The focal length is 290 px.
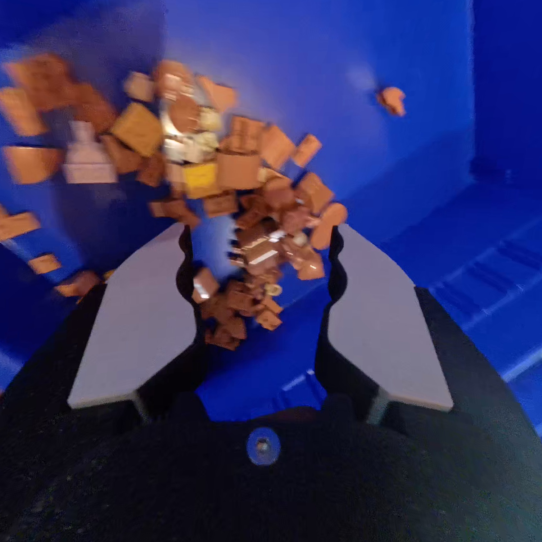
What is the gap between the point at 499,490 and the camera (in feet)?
0.174

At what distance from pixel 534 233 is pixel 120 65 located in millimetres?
234

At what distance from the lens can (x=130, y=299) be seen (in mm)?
83

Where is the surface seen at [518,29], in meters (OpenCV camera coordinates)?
(0.122, -0.120, 0.137)

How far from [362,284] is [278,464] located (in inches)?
2.28

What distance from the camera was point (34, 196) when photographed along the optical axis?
12.0 centimetres

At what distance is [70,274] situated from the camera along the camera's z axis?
0.471ft

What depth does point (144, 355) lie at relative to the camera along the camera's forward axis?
0.228 ft

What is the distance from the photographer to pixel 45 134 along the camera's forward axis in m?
0.110

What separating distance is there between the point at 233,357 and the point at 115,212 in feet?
0.385

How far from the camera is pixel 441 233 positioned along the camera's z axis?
0.652 feet

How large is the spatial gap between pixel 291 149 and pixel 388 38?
0.074 m

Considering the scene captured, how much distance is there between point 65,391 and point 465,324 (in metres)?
0.175

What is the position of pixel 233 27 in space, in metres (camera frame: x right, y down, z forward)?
(-0.016, -0.103, 0.113)

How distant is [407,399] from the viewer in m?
0.065

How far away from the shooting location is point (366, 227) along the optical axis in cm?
19.9

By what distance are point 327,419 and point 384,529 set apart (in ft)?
0.056

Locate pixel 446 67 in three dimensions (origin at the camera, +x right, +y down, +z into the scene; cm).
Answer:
(10.0, -11.7, 15.9)
